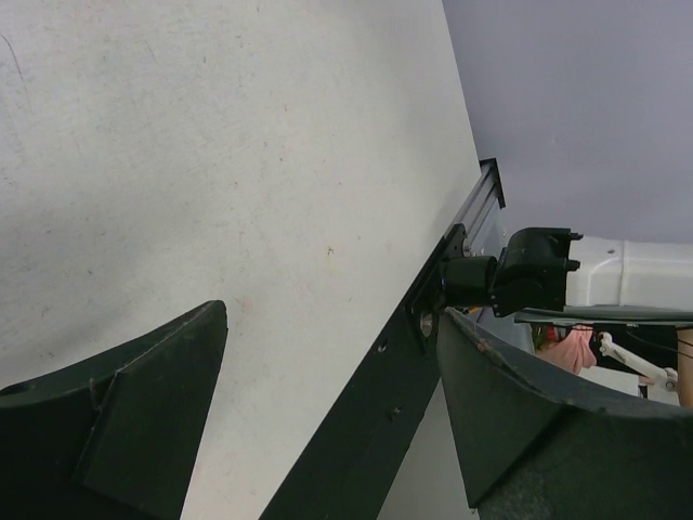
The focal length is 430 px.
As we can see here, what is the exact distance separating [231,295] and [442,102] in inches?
16.96

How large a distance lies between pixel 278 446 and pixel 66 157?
22.1cm

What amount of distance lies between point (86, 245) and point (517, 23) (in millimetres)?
643

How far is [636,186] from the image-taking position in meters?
0.65

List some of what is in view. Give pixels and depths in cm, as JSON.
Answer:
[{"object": "black rail", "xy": [379, 412], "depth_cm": 40.4}]

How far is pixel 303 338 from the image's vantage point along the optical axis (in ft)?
1.06

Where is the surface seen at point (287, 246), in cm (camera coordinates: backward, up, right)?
(-31.3, 1.4, -4.2)

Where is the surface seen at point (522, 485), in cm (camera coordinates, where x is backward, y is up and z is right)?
(-7.6, -4.0, 3.2)

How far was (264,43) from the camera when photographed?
0.988 feet

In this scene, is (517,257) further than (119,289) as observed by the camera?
Yes

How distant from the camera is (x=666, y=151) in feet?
1.98

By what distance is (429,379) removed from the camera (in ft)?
1.61

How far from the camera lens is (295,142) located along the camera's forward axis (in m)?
0.32

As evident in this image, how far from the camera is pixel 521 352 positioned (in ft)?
0.33

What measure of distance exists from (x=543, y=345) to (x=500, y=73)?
0.93 meters

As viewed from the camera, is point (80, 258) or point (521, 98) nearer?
point (80, 258)

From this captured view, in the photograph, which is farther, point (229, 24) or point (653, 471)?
point (229, 24)

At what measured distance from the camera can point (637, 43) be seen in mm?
553
